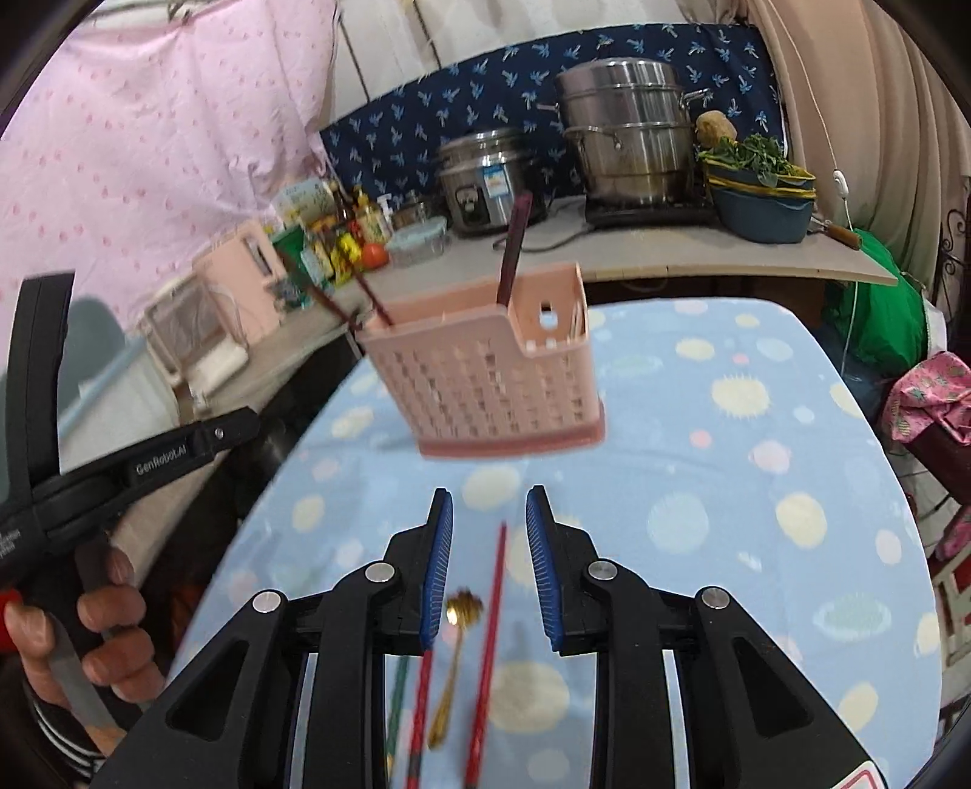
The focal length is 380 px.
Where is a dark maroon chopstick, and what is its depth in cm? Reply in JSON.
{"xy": [524, 204], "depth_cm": 20.5}
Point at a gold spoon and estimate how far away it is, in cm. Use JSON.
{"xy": [463, 609], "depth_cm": 23.4}
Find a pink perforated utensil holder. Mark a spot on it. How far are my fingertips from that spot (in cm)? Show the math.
Where the fingertips would meet: at (491, 511), depth: about 12.9 cm
Pink perforated utensil holder: at (483, 379), depth: about 29.4 cm
Forward = object depth - fingertip depth = 29.4 - 12.9 = 16.5 cm
Right of the fingertips: about -0.4 cm
Down from the fingertips: about -5.9 cm
Straight-line distance = sqrt(forward^2 + right^2 + down^2) = sqrt(16.5^2 + (-0.4)^2 + (-5.9)^2) = 17.5 cm
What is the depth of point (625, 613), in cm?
6.2
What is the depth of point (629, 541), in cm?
24.2
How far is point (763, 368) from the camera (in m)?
0.322
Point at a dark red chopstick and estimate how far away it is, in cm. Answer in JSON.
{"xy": [423, 680], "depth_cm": 20.2}
